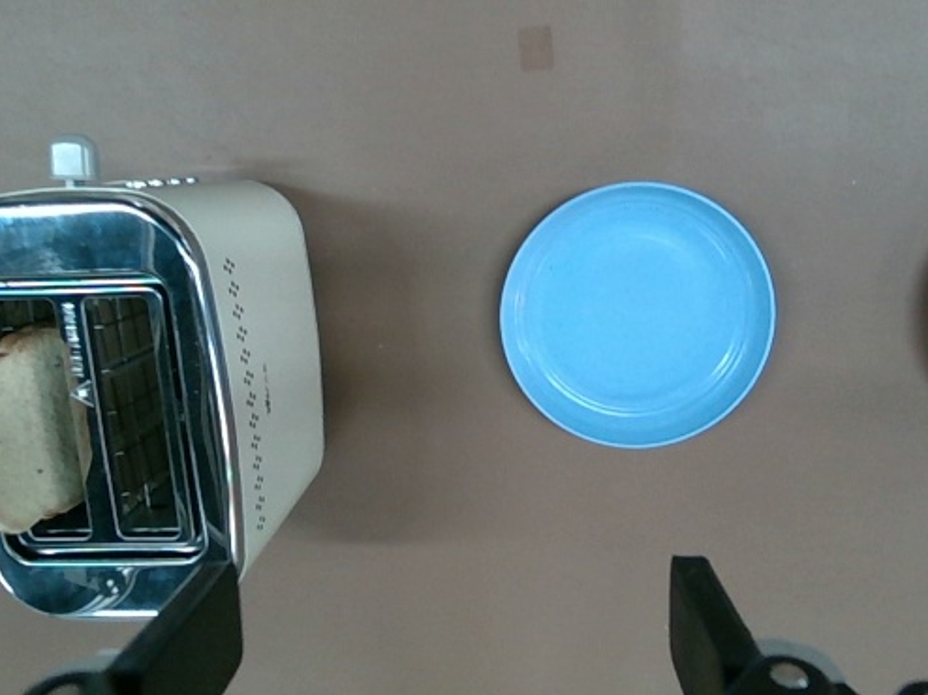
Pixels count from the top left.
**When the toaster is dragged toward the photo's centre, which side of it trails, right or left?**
left

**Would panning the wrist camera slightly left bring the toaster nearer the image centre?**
yes

